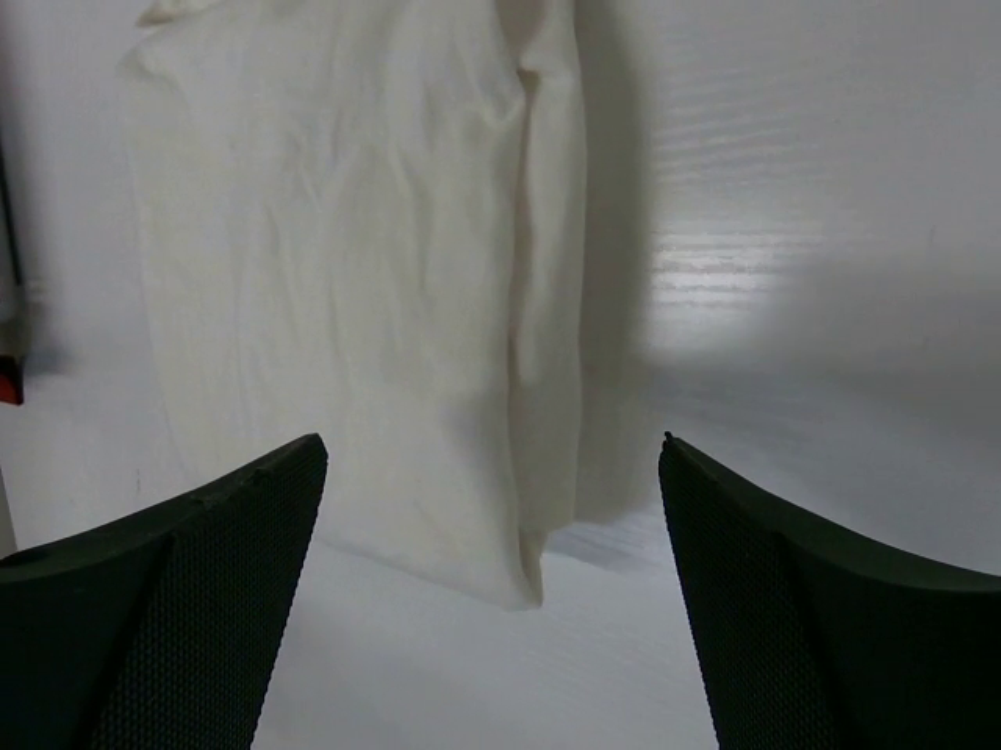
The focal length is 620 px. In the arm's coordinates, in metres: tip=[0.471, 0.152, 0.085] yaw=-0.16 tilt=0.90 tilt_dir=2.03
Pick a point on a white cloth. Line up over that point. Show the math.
White cloth: at (360, 171)
Going straight down, the gripper lands at: (590, 409)
Offset right in the image: about -0.078 m
Offset up in the image: about 0.074 m
Image right, in the arm's axes = (cos(yaw), sin(yaw)) = (cos(-0.16), sin(-0.16)) = (0.987, -0.159)
Image up, in the arm's axes = (-sin(yaw), cos(yaw)) = (0.159, 0.987)
Move = offset right * image right + offset up * image up = -0.078 * (0.987, -0.159) + 0.074 * (0.159, 0.987) = (-0.065, 0.085) m
New position = tip + move = (0.471, 0.152) + (-0.065, 0.085) = (0.406, 0.237) m
Length of the move = sqrt((-0.065)^2 + 0.085^2) = 0.107 m
Lined up already (within 0.02 m)? 0.107 >= 0.02, so no
